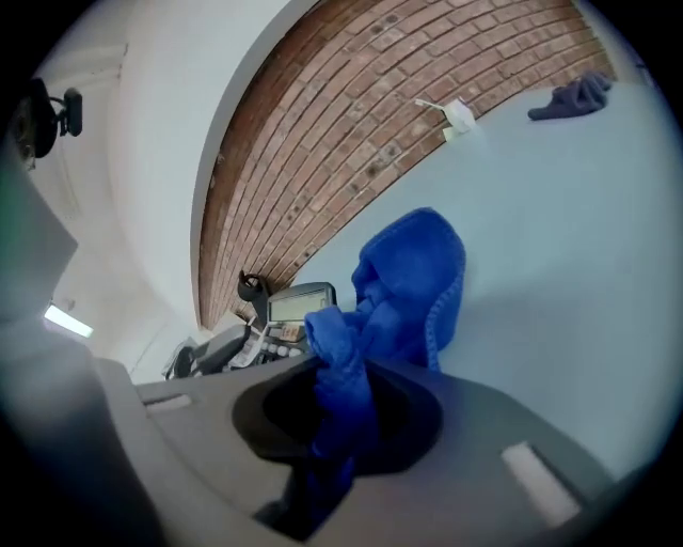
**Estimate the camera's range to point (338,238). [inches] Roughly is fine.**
Its depth is about 25 in.

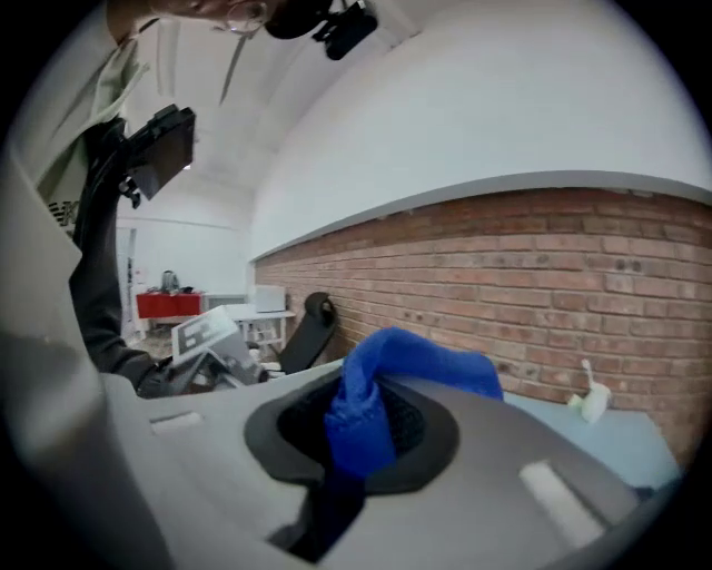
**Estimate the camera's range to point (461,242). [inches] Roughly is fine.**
Its depth is about 22 in.

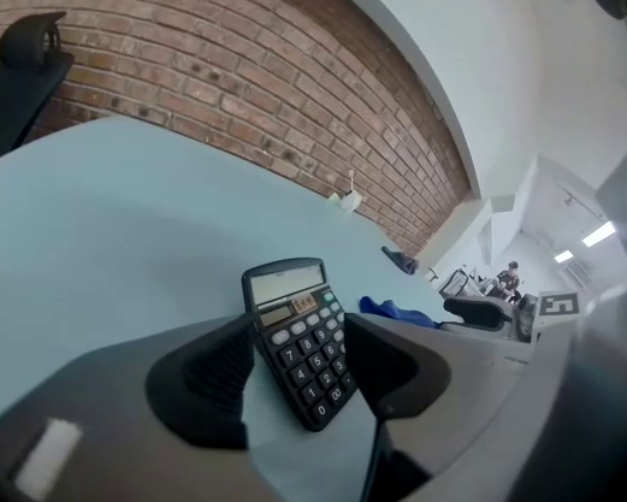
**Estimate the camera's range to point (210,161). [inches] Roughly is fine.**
Its depth is about 15 in.

